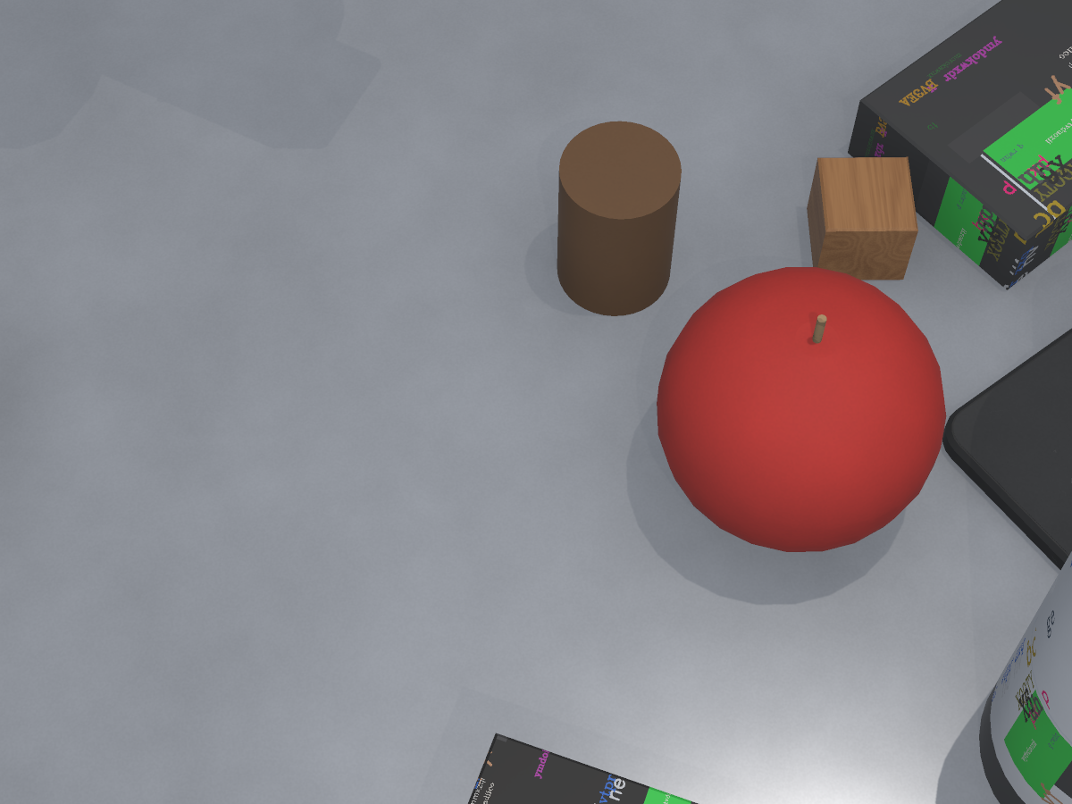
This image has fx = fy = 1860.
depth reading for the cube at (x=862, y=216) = 57.2 centimeters
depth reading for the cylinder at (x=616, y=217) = 54.3 centimeters
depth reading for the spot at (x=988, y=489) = 55.1 centimeters
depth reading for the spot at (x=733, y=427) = 49.5 centimeters
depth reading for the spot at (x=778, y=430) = 49.0 centimeters
